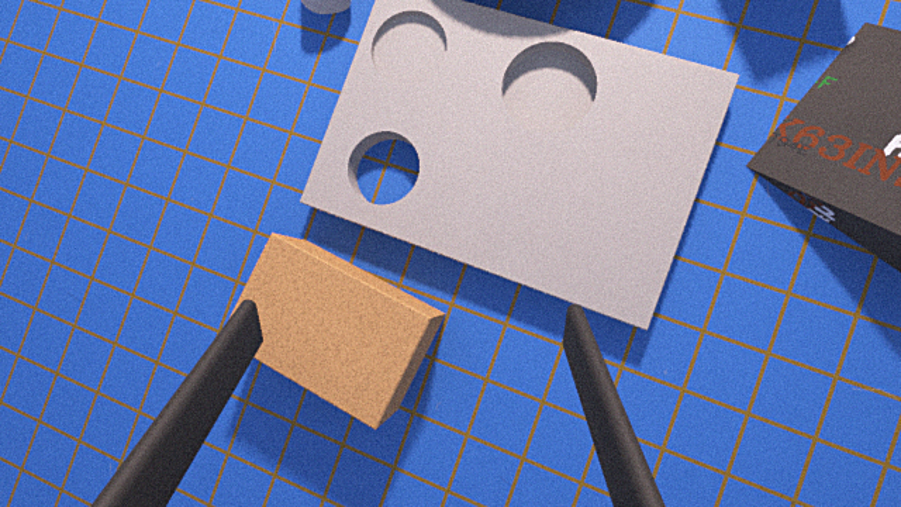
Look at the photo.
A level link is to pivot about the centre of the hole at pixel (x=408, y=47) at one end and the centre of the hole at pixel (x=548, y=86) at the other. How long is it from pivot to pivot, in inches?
3
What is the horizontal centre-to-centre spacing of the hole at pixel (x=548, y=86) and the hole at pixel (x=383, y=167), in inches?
4
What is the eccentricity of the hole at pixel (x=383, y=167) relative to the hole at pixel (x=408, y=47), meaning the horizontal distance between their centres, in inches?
3
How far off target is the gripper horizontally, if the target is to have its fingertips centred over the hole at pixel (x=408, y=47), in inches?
6
